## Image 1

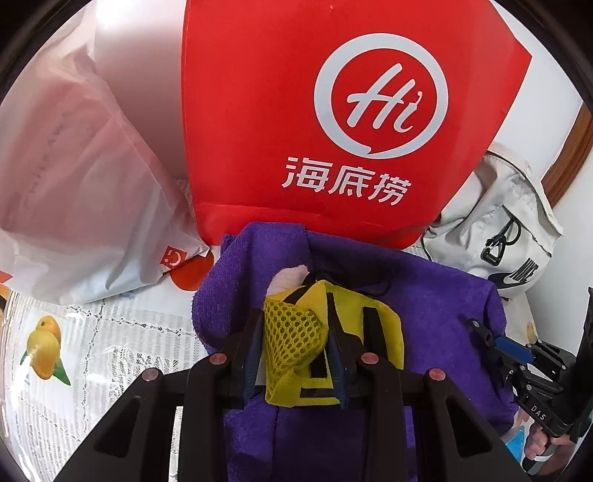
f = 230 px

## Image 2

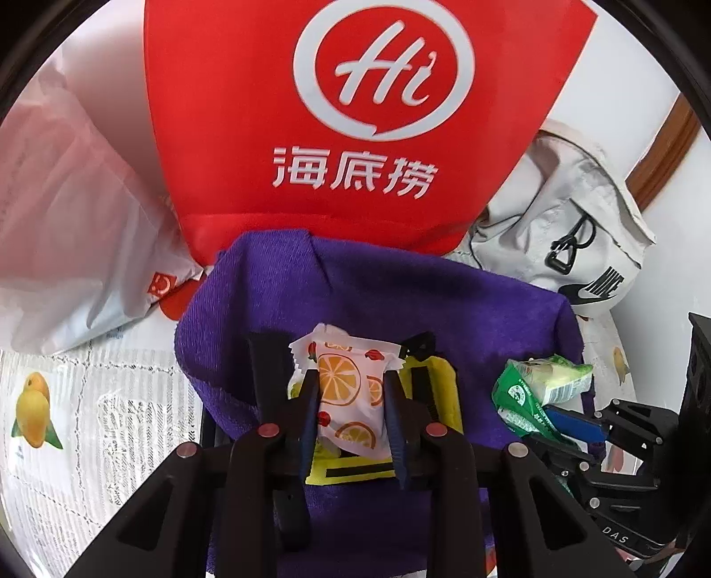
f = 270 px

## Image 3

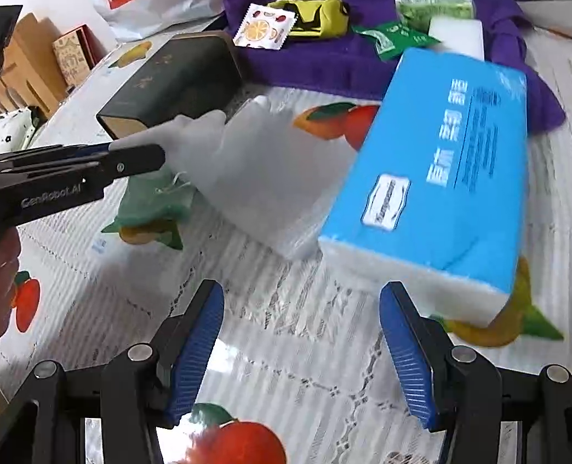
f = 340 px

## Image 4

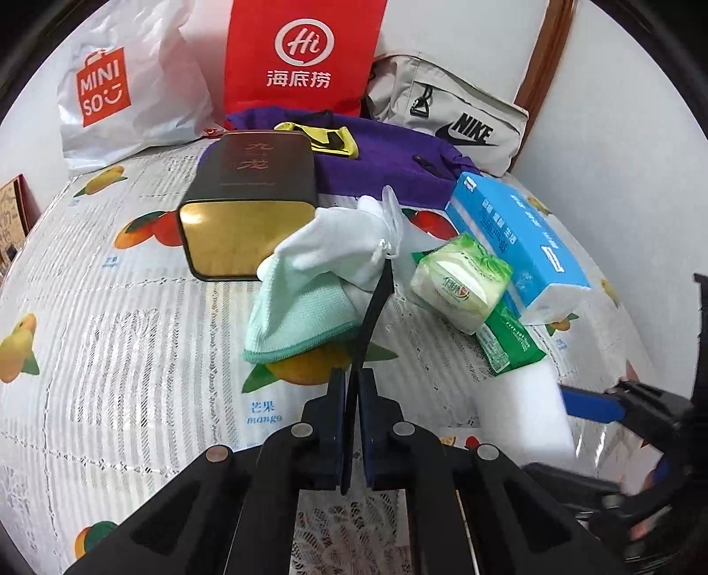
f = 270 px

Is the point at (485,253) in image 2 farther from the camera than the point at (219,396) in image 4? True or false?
True.
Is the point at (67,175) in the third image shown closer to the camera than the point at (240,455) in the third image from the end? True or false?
False.
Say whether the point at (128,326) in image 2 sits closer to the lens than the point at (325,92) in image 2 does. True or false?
False.
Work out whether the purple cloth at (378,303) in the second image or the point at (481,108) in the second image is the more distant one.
The purple cloth at (378,303) in the second image.
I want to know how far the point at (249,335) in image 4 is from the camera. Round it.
14 centimetres.
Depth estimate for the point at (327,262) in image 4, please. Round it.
13 centimetres.
